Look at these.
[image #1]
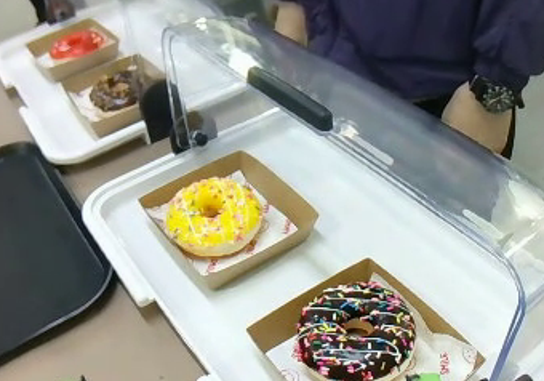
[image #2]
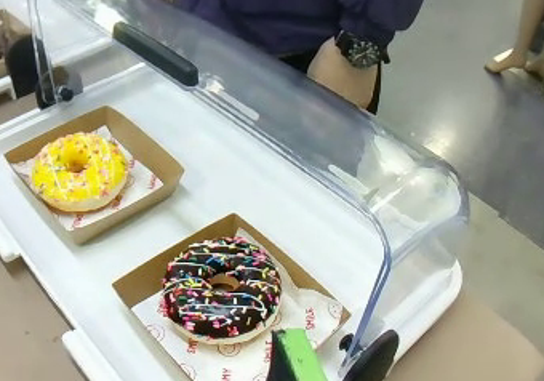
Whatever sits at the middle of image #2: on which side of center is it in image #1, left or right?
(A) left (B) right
B
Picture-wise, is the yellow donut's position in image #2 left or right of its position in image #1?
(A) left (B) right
A
